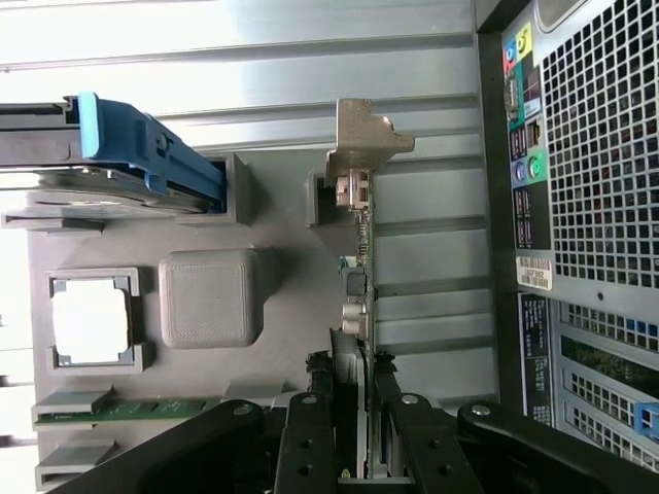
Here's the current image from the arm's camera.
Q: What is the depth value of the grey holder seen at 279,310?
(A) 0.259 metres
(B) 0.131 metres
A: A
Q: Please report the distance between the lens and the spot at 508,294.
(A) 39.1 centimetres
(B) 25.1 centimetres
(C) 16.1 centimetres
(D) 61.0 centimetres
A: B
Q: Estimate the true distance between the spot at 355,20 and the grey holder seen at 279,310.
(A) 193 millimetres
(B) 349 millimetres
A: A
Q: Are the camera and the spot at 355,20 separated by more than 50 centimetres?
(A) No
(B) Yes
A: A
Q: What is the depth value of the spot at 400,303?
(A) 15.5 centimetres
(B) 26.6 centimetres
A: B
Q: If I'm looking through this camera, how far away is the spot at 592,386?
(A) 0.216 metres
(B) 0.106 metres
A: A
